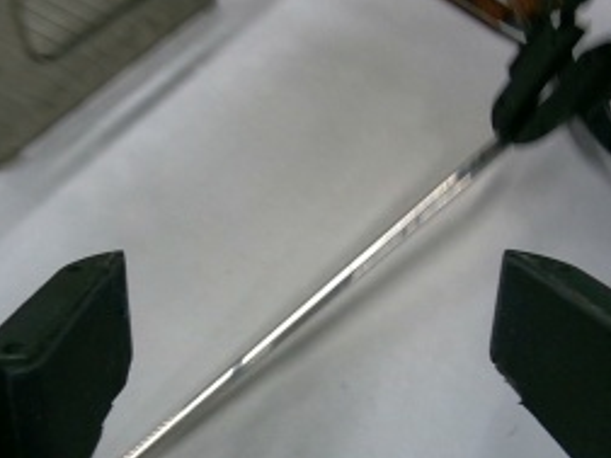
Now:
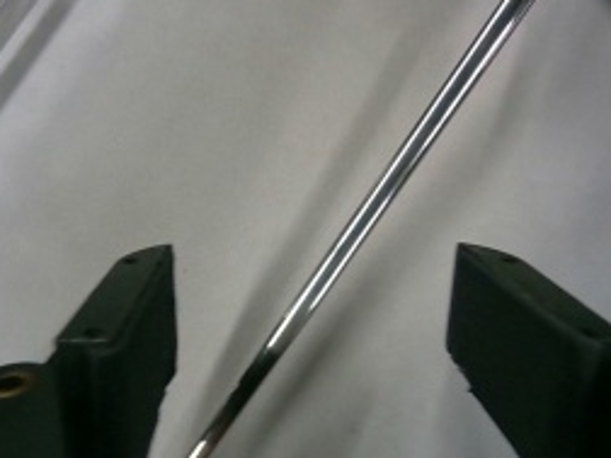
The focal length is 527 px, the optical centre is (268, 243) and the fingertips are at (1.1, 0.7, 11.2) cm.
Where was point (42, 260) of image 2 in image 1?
[142, 228]
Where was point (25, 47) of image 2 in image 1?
[158, 89]
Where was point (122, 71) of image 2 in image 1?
[224, 118]
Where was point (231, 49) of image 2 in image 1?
[302, 120]
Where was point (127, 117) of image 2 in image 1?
[222, 148]
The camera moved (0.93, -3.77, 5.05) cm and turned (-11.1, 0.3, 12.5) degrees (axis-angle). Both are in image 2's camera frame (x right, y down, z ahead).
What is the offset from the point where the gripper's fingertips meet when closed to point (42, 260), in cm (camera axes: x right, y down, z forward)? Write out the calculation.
Match in image 1: (142, 228)
Lens distortion: small
Corrected for the turn = (142, 228) rotated by (11.1, -0.3, -12.5) degrees = (125, 154)
Disparity in y = 154 - 260 = -106 px
Pixels from centre = 154 - 243 = -89 px
Depth = (focal length * move down - pixels from centre * move ahead) / disparity = (527 * (-3.77) - (-89) * 5.05) / (-106) = (-1986.79 - (-449.45)) / (-106) = -1537.34 / (-106) = 14.5 cm
Right of the camera = (x - centre x) * depth / focal length = (42 - 268) * 14.5 / 527 = -6.2 cm
Down from the camera = (y - centre y) * depth / focal length = (260 - 243) * 14.5 / 527 = 0.5 cm
Offset = (right, down, depth) - fingertips = (-6.2, 0.5, 14.5) - (1.1, 0.7, 11.2) = (-7.3, -0.2, 3.3) cm
Would the fingertips close on that exact spot? no
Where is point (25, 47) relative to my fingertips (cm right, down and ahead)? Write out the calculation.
Match in image 1: (158, 89)
Lens distortion: small
Corrected for the turn = (158, 89) rotated by (11.1, -0.3, -12.5) degrees = (102, 2)
Disparity in x = 102 - 25 = 77 px
Pixels from centre = 102 - 268 = -166 px
Depth = (focal length * move right - pixels from centre * move ahead) / disparity = (527 * 0.93 - (-166) * 5.05) / 77 = (490.11 - (-838.3)) / 77 = 1328.41 / 77 = 17.3 cm
Right of the camera = (x - centre x) * depth / focal length = (25 - 268) * 17.3 / 527 = -8.0 cm
Down from the camera = (y - centre y) * depth / focal length = (47 - 243) * 17.3 / 527 = -6.4 cm
Offset = (right, down, depth) - fingertips = (-8.0, -6.4, 17.3) - (1.1, 0.7, 11.2) = (-9.1, -7.1, 6.1) cm
Would the fingertips close on that exact spot? no
